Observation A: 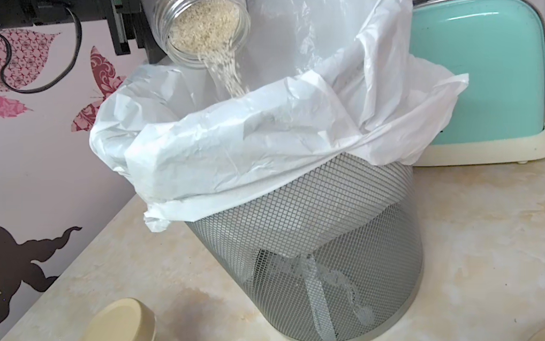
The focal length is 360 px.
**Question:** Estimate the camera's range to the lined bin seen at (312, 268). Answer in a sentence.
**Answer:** That's 29.5 cm.

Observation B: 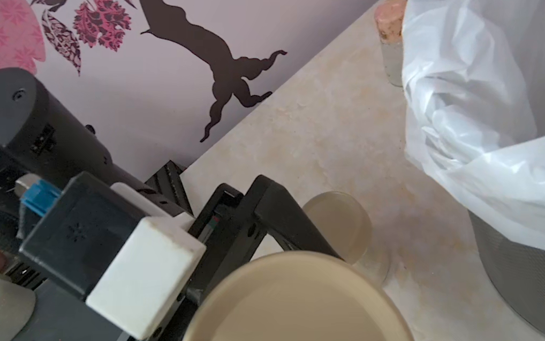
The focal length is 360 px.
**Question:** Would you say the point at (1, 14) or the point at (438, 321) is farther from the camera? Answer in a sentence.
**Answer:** It's the point at (1, 14).

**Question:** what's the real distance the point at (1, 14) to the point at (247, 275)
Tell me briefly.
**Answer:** Somewhere around 63.9 cm.

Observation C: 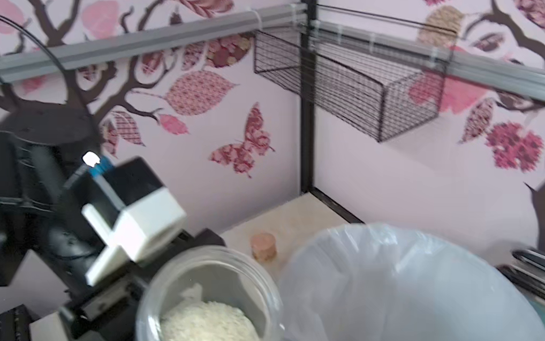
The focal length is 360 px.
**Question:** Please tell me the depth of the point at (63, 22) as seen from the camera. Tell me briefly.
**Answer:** Maybe 60.1 cm.

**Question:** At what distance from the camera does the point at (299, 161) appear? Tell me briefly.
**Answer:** Somewhere near 100.8 cm.

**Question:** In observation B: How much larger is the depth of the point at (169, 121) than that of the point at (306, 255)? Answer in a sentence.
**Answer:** The point at (169, 121) is 63.4 cm farther back.

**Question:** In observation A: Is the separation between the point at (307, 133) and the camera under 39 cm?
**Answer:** yes

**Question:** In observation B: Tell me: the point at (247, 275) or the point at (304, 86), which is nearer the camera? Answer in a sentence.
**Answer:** The point at (247, 275) sits closer.

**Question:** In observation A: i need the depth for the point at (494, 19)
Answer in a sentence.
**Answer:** It's 37.9 cm away.

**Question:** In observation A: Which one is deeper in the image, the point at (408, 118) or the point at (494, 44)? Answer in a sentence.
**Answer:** The point at (494, 44) is farther.

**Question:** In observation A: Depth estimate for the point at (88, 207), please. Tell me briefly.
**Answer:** Somewhere near 80.4 cm.

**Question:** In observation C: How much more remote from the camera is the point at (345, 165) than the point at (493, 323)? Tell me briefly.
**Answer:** Around 53.5 cm deeper.

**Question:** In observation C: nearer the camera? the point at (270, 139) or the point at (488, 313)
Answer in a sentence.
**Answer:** The point at (488, 313) sits closer.

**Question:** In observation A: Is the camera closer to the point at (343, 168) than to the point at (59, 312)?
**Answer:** yes

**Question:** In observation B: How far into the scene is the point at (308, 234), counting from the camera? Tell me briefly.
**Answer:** Maybe 19.4 cm.

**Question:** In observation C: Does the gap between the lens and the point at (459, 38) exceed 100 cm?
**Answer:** no

